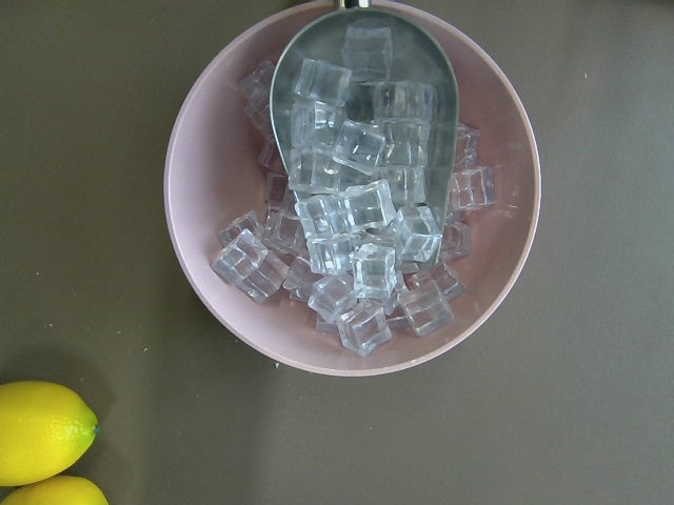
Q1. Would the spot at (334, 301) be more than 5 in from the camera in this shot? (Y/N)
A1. Y

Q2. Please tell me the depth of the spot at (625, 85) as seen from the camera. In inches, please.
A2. 13.7 in

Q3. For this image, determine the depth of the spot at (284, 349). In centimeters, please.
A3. 27.4 cm

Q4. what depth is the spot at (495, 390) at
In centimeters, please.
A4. 36.3 cm

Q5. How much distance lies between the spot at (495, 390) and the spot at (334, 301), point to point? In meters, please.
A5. 0.161 m

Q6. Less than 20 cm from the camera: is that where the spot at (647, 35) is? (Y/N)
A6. N

